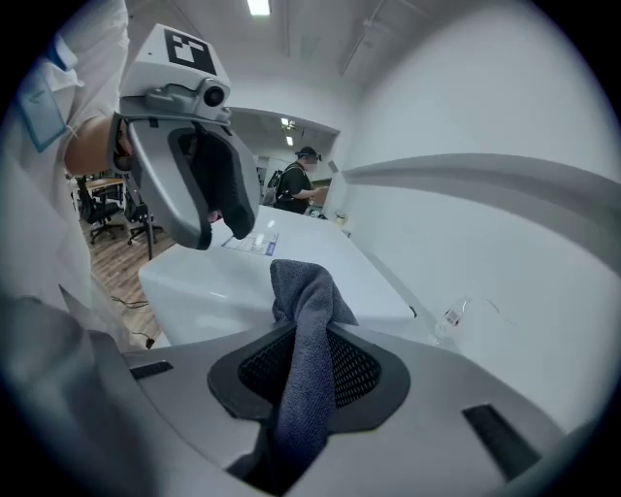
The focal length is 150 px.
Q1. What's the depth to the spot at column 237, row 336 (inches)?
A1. It's 2.9 in away.

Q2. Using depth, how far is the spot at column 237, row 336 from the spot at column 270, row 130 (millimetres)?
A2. That's roughly 5153 mm.

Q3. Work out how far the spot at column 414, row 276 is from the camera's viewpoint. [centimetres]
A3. I'd estimate 73.9 cm.

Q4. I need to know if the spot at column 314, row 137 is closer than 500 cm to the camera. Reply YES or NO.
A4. YES.

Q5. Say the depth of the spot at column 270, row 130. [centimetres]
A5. Roughly 354.9 cm.

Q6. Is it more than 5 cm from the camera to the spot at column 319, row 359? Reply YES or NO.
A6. YES.

